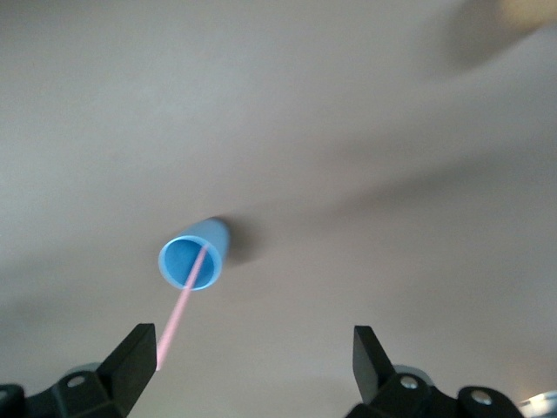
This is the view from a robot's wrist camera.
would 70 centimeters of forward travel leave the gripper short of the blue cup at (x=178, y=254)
no
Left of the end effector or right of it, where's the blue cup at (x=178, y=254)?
left
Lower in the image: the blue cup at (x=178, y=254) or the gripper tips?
the gripper tips
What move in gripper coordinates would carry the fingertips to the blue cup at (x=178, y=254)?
13.3 centimeters to the left, then 4.1 centimeters down, then 31.9 centimeters forward
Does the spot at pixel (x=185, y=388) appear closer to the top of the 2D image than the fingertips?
no
